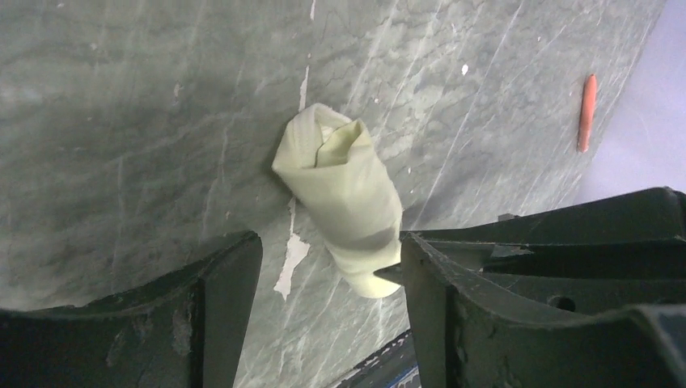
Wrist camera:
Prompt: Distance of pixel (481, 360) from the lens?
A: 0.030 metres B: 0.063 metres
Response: B

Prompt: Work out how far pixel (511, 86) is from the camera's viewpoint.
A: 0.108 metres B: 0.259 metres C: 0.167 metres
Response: B

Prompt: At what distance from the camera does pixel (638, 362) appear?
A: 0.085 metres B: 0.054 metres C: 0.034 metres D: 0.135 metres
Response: C

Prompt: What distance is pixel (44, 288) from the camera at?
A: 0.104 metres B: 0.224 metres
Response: A

